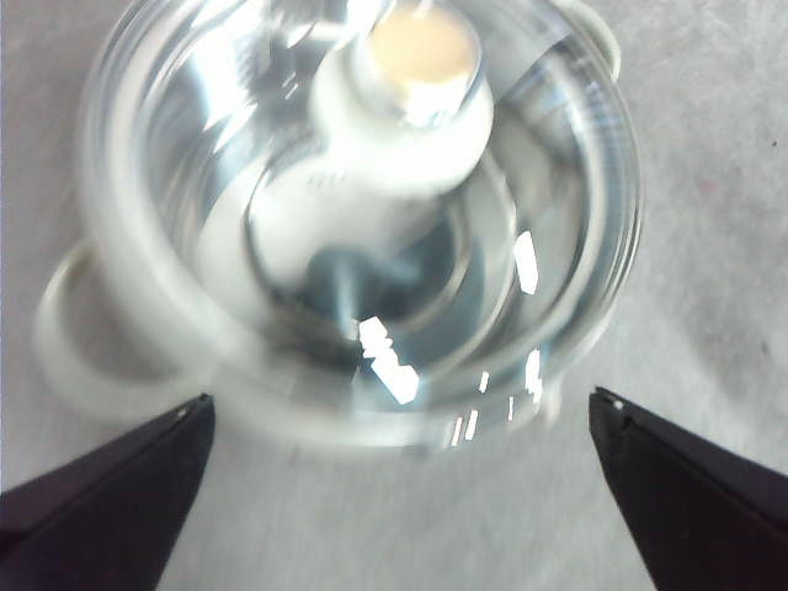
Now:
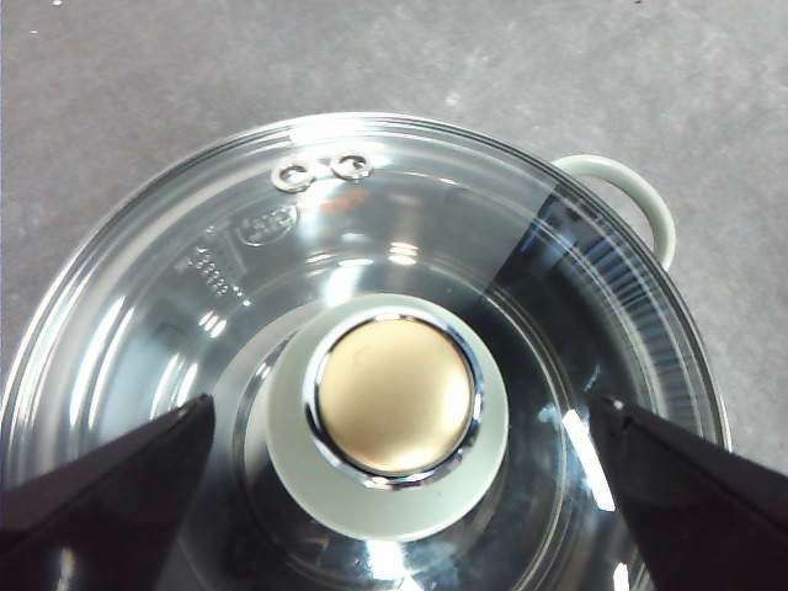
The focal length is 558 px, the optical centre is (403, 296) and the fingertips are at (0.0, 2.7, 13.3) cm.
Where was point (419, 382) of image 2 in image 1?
[440, 38]
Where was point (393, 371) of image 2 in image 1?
[422, 31]
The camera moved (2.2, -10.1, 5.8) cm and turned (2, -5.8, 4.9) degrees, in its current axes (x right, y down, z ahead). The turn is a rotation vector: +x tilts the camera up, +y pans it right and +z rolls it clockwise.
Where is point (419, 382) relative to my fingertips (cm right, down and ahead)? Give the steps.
Same point in image 1: (440, 38)
Lens distortion: small
Corrected for the turn = (440, 38) rotated by (-2, 5.8, -4.9) degrees = (475, 54)
Parallax in y = 54 − 382 = -328 px
Pixels from centre = 54 − 296 = -242 px
Depth = (focal length × move down − pixels from centre × move ahead) ÷ parallax = (558 × (-10.1) − (-242) × 5.8) ÷ (-328) = (-5635.8 − (-1403.6)) ÷ (-328) = -4232.2 ÷ (-328) = 12.9 cm
Right of the camera = (x − centre x) × depth ÷ focal length = (419 − 403) × 12.9 ÷ 558 = 0.4 cm
Down from the camera = (y − centre y) × depth ÷ focal length = (382 − 296) × 12.9 ÷ 558 = 2.0 cm
From the fingertips = (right, down, depth) − fingertips = (0.4, 2.0, 12.9) − (0.0, 2.7, 13.3) = (0.4, -0.7, -0.4) cm
If I closed now, would that point be between the fingertips? yes
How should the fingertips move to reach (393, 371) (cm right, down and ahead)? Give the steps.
Same point in image 1: (422, 31)
Lens distortion: small
Corrected for the turn = (422, 31) rotated by (-2, 5.8, -4.9) degrees = (456, 50)
Parallax in y = 50 − 371 = -321 px
Pixels from centre = 50 − 296 = -246 px
Depth = (focal length × move down − pixels from centre × move ahead) ÷ parallax = (558 × (-10.1) − (-246) × 5.8) ÷ (-321) = (-5635.8 − (-1426.8)) ÷ (-321) = -4209 ÷ (-321) = 13.1 cm
Right of the camera = (x − centre x) × depth ÷ focal length = (393 − 403) × 13.1 ÷ 558 = -0.2 cm
Down from the camera = (y − centre y) × depth ÷ focal length = (371 − 296) × 13.1 ÷ 558 = 1.8 cm
From the fingertips = (right, down, depth) − fingertips = (-0.2, 1.8, 13.1) − (0.0, 2.7, 13.3) = (-0.2, -0.9, -0.2) cm
If I closed now, would that point be between the fingertips? yes
